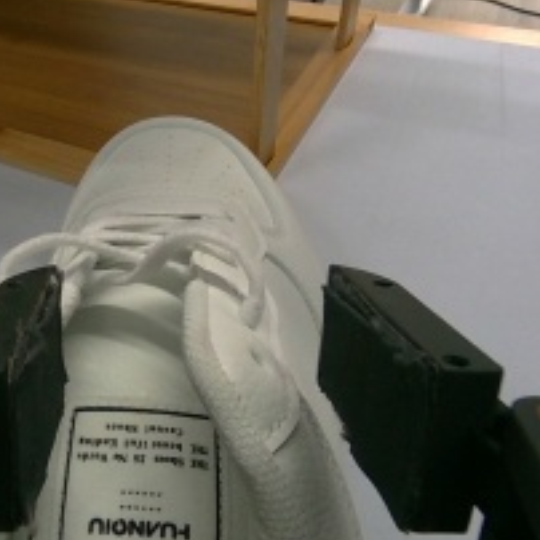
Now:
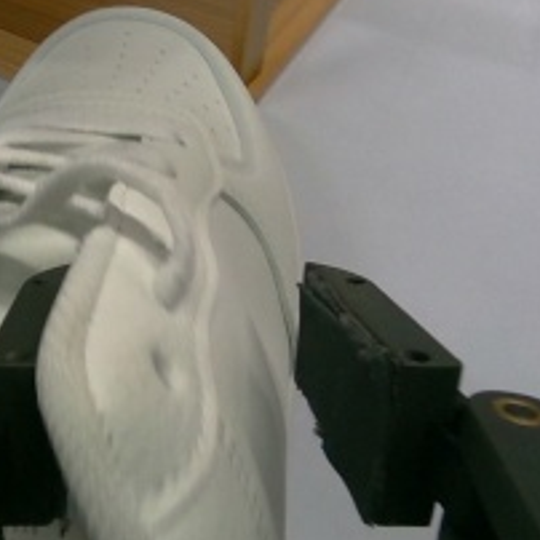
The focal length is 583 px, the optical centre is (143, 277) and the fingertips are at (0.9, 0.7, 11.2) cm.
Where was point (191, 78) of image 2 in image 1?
[226, 168]
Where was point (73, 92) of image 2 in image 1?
[138, 186]
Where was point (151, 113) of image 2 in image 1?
[202, 198]
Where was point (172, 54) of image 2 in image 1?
[208, 151]
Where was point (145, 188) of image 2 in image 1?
[216, 252]
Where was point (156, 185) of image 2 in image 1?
[220, 248]
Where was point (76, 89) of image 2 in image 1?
[139, 184]
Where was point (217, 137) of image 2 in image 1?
[255, 212]
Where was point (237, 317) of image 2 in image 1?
[292, 340]
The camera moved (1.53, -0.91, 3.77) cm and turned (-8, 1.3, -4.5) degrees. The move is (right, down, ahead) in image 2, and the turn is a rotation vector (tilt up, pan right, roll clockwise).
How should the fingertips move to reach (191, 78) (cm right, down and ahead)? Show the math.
Match in image 1: (226, 168)
Lens distortion: small
Without the rotation = (226, 168) rotated by (8, -1.3, 4.5) degrees = (227, 88)
Parallax in x = 227 - 191 = 36 px
Pixels from centre = 227 - 143 = 84 px
Depth = (focal length × move right - pixels from centre × move ahead) / parallax = (583 × 1.53 - 84 × 3.77) / 36 = (891.99 - 316.68) / 36 = 575.31 / 36 = 16.0 cm
Right of the camera = (x - centre x) × depth / focal length = (191 - 143) × 16.0 / 583 = 1.3 cm
Down from the camera = (y - centre y) × depth / focal length = (78 - 277) × 16.0 / 583 = -5.5 cm
Offset = (right, down, depth) - fingertips = (1.3, -5.5, 16.0) - (0.9, 0.7, 11.2) = (0.4, -6.2, 4.8) cm
Is that point where the fingertips would close? no
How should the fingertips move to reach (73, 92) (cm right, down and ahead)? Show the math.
Match in image 1: (138, 186)
Lens distortion: small
Without the rotation = (138, 186) rotated by (8, -1.3, 4.5) degrees = (135, 100)
Parallax in x = 135 - 73 = 62 px
Pixels from centre = 135 - 143 = -8 px
Depth = (focal length × move right - pixels from centre × move ahead) / parallax = (583 × 1.53 - (-8) × 3.77) / 62 = (891.99 - (-30.16)) / 62 = 922.15 / 62 = 14.9 cm
Right of the camera = (x - centre x) × depth / focal length = (73 - 143) × 14.9 / 583 = -1.8 cm
Down from the camera = (y - centre y) × depth / focal length = (92 - 277) × 14.9 / 583 = -4.7 cm
Offset = (right, down, depth) - fingertips = (-1.8, -4.7, 14.9) - (0.9, 0.7, 11.2) = (-2.7, -5.4, 3.7) cm
Is that point where the fingertips would close? no
